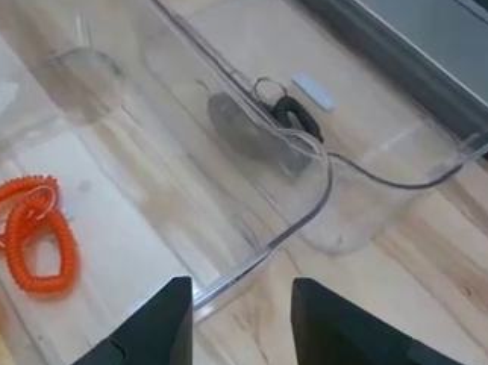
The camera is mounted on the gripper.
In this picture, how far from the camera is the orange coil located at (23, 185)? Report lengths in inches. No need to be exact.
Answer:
Depth: 12 in.
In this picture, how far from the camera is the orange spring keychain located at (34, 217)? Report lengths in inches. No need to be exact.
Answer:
Depth: 12 in.
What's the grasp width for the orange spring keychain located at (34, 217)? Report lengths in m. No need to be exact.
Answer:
The orange spring keychain located at (34, 217): about 0.04 m.
